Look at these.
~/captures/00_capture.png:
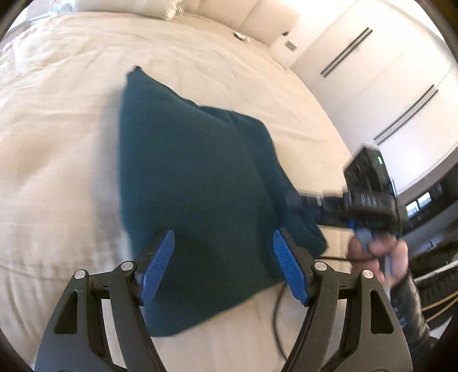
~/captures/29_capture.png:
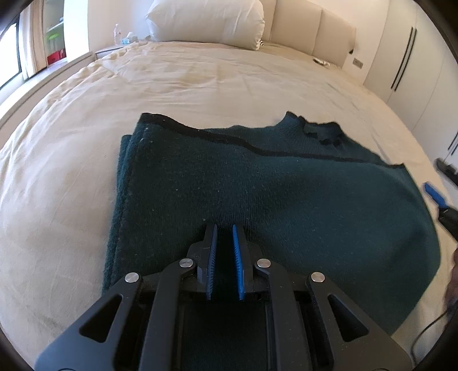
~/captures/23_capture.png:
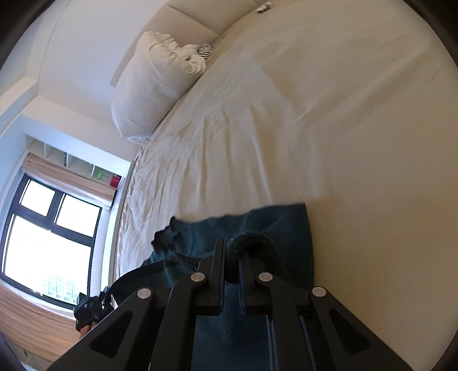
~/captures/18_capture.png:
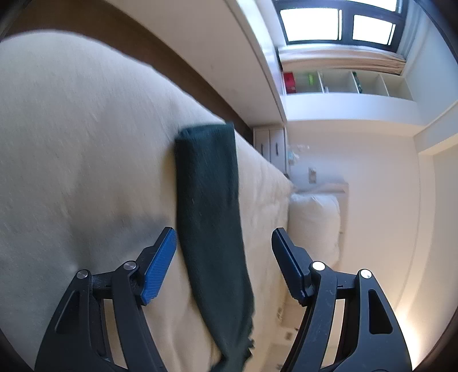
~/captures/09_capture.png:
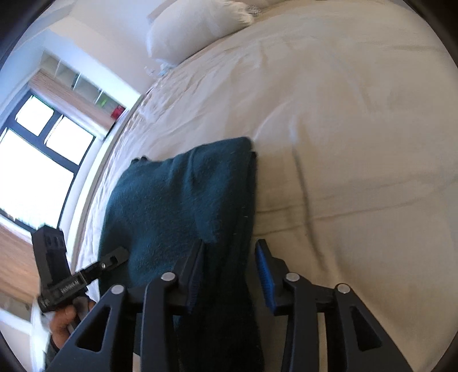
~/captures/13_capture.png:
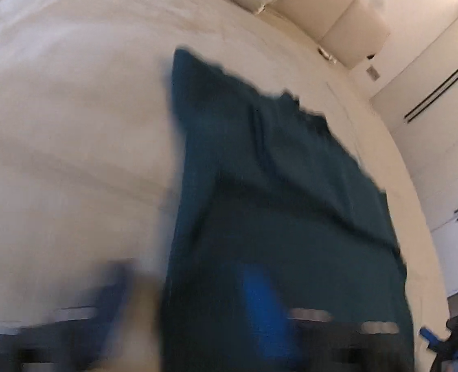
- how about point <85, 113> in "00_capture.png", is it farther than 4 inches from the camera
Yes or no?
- yes
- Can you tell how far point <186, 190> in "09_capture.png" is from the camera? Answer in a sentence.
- Point <186, 190> in "09_capture.png" sits 7 inches from the camera.
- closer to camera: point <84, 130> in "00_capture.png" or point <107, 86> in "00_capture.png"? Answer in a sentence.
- The nearer to the camera, of point <84, 130> in "00_capture.png" and point <107, 86> in "00_capture.png", is point <84, 130> in "00_capture.png".
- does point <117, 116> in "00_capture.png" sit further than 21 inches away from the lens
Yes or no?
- no
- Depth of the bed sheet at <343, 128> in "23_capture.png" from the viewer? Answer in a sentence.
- The camera's distance to the bed sheet at <343, 128> in "23_capture.png" comes out to 6 inches.
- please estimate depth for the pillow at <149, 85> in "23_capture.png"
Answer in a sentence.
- The estimated depth of the pillow at <149, 85> in "23_capture.png" from the camera is 28 inches.
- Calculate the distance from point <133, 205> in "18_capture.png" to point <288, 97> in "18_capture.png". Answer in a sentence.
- The direct distance between point <133, 205> in "18_capture.png" and point <288, 97> in "18_capture.png" works out to 81 inches.
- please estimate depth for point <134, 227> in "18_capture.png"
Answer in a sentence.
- The depth at point <134, 227> in "18_capture.png" is 4 inches.
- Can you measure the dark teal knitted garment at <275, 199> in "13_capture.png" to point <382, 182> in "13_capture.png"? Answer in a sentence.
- The direct distance between the dark teal knitted garment at <275, 199> in "13_capture.png" and point <382, 182> in "13_capture.png" works out to 20 inches.
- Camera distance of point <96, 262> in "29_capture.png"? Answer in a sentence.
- As far as I can tell, point <96, 262> in "29_capture.png" is 4 inches from the camera.
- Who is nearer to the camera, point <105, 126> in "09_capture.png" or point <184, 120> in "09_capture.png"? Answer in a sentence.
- Checking point <105, 126> in "09_capture.png" against point <184, 120> in "09_capture.png", the one with less depth is point <184, 120> in "09_capture.png".
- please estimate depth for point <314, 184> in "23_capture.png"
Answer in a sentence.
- Seen from the camera, point <314, 184> in "23_capture.png" lies at a depth of 6 inches.
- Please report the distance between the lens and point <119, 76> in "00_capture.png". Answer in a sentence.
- The depth at point <119, 76> in "00_capture.png" is 13 inches.
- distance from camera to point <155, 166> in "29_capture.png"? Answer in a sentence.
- Along the camera's viewing axis, point <155, 166> in "29_capture.png" is 5 inches out.
